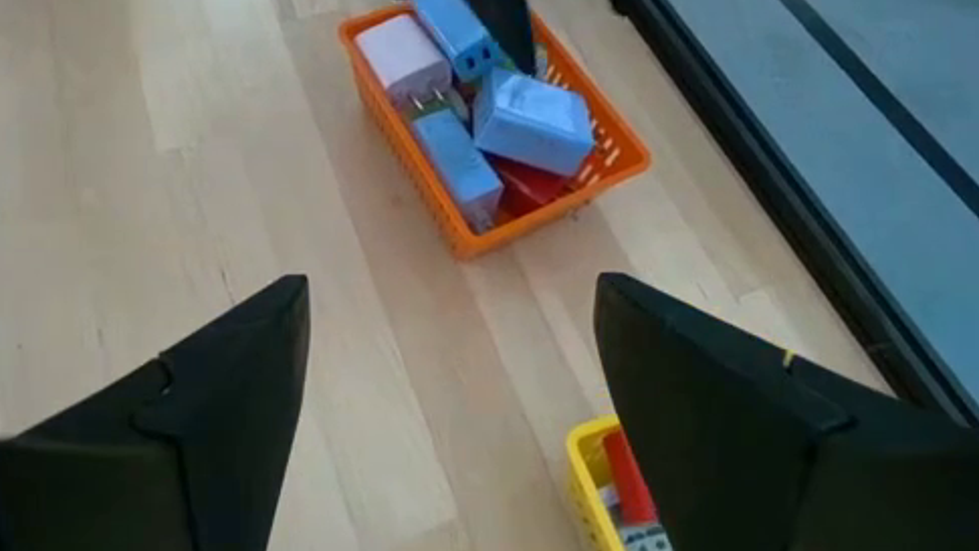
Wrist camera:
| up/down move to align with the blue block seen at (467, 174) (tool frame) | Down 0.054 m |
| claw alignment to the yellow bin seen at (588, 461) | Right 0.071 m / down 0.153 m |
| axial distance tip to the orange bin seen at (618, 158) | 0.238 m |
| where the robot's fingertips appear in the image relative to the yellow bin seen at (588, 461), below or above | Above |
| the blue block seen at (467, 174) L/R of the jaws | Right |
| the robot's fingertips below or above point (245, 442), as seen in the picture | Above |
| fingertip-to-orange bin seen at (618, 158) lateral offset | Right 0.106 m |
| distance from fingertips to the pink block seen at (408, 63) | 0.259 m |
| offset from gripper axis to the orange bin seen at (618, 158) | Right 0.106 m / down 0.050 m |
